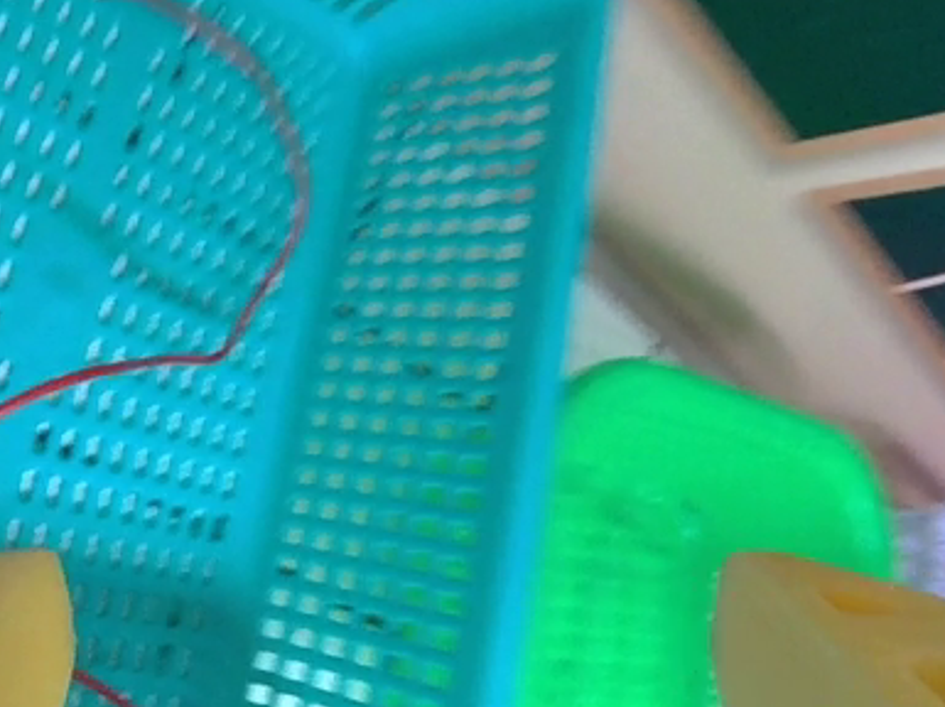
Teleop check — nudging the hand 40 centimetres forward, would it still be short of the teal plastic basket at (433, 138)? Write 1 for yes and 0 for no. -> 0
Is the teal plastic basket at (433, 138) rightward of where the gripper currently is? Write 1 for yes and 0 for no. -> 1
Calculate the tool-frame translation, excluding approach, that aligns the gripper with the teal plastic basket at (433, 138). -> right 1.8 centimetres, down 5.7 centimetres
